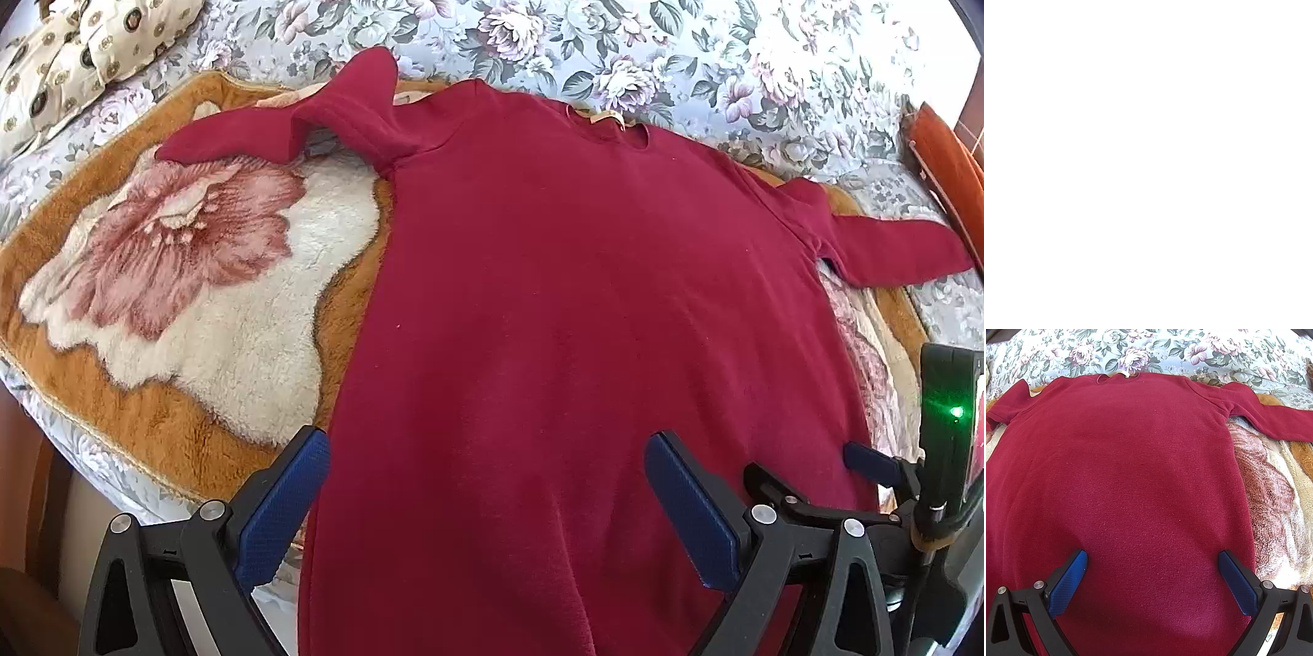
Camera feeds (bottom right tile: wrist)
1. am i right that the sweater at x=1119, y=485 is further from camera than the neckline at x=1119, y=375
Reply YES or NO.
NO
2. Is pixel x=1155, y=418 more in the foreground than pixel x=1270, y=426? Reply YES or NO.
YES
3. I'd like to know which is nearer the camera: pixel x=1212, y=486 or pixel x=1068, y=402.
pixel x=1212, y=486
4. For this image, determine the depth of pixel x=1149, y=528. In cm, please. Number only.
10.8
5. Report the depth value at pixel x=1062, y=520. In cm, please. Number only.
10.6
6. What's the range from the camera to pixel x=1149, y=461 in cm? Number only.
13.4
